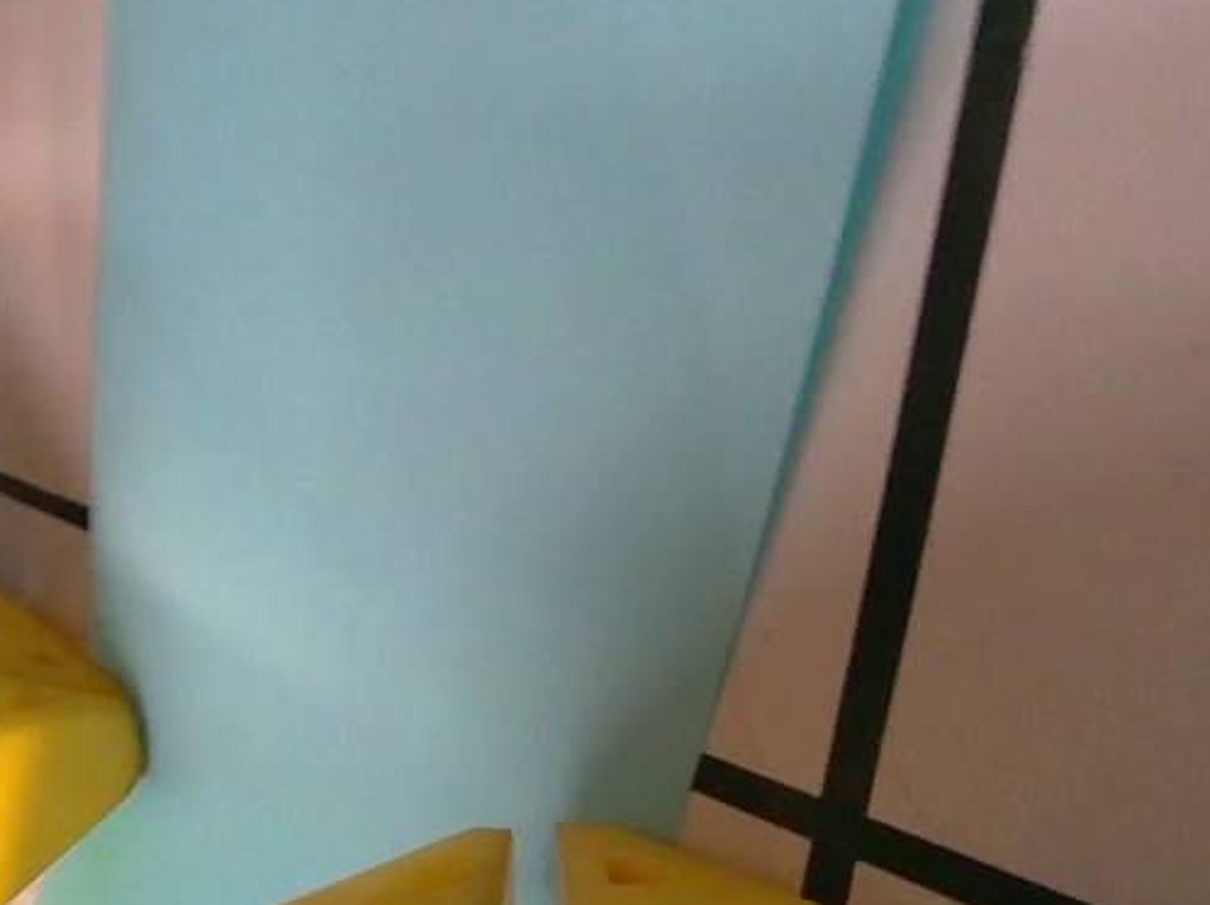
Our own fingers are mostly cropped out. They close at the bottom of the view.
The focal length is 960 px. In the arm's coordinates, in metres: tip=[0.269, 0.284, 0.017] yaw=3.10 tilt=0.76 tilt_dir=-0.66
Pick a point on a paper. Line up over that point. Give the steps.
Paper: at (466, 366)
Spot straight below the gripper: (567, 855)
Error right in the image ≈ -0.010 m
Error up in the image ≈ 0.051 m
Image right, in the arm's axes = (cos(yaw), sin(yaw)) = (cos(3.10), sin(3.10)) = (-0.999, 0.042)
Image up, in the arm's axes = (-sin(yaw), cos(yaw)) = (-0.042, -0.999)
Move = error right × image right + error up × image up = -0.010 × (-0.999, 0.042) + 0.051 × (-0.042, -0.999) = (0.008, -0.051) m
Target = tip + move = (0.269, 0.284) + (0.008, -0.051) = (0.277, 0.233) m
Distance to move = √(0.008² + (-0.051)²) = 0.052 m
Lined up already (within 0.02 m)? 0.052 ≥ 0.02, so no
